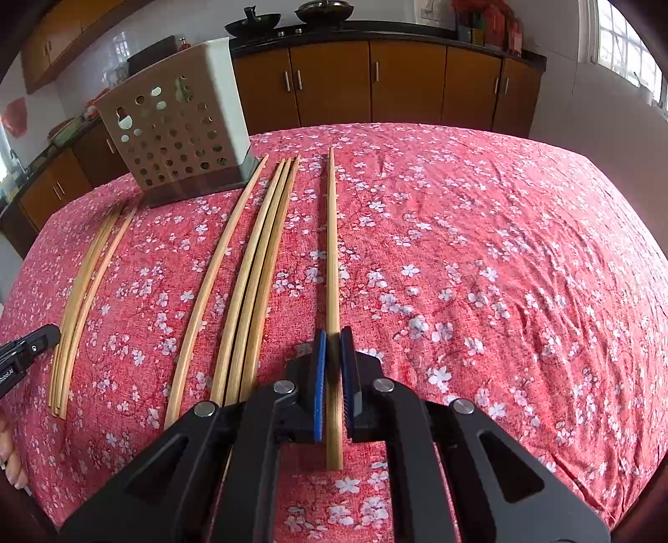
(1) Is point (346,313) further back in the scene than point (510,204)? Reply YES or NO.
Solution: NO
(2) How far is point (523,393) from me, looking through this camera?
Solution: It's roughly 10.1cm from the lens.
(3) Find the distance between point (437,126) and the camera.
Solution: Point (437,126) sits about 31.0cm away.
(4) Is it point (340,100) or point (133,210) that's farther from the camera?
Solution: Point (340,100) is the farther one.
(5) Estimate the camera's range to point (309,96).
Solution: That's 109.3cm.
